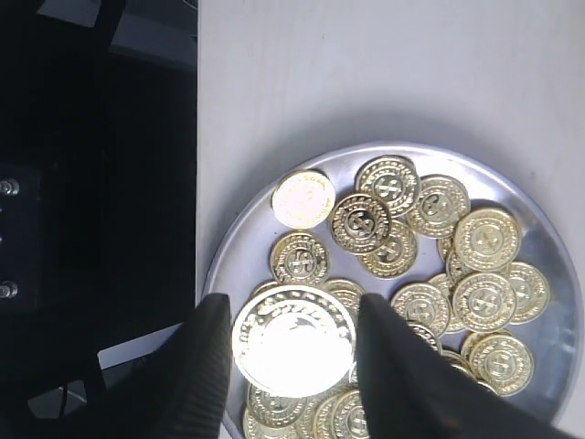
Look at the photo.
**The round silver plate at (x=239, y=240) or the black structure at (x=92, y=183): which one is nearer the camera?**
That's the round silver plate.

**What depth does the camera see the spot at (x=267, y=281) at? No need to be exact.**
It's roughly 0.25 m from the lens.

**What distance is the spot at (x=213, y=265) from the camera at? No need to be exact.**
0.24 m from the camera.

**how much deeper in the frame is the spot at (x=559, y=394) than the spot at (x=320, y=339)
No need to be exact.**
By about 0.12 m.

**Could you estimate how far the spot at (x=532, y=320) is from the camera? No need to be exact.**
0.25 m or so.

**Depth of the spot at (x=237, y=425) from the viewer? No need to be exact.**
I'd estimate 0.24 m.

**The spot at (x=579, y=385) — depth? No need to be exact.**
Its depth is about 0.26 m.

